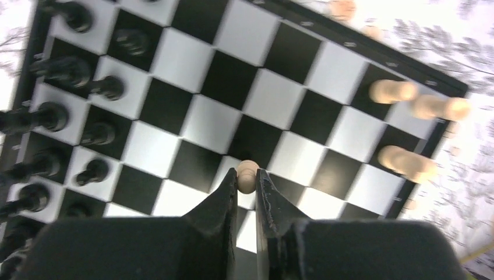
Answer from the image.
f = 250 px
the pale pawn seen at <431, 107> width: 12 millimetres.
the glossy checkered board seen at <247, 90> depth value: 167 millimetres.
